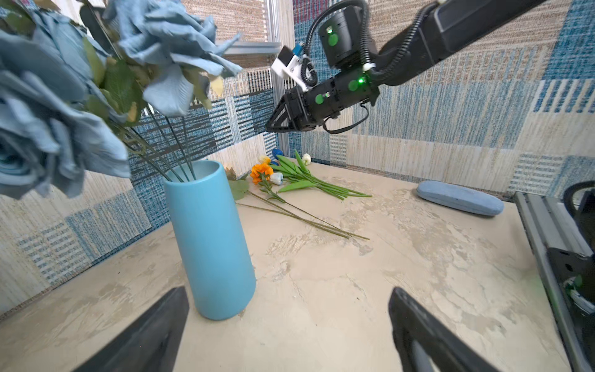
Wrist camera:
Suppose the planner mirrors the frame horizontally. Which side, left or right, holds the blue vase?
right

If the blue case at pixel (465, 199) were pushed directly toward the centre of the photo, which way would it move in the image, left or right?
left

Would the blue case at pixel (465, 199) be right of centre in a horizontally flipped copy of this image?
no

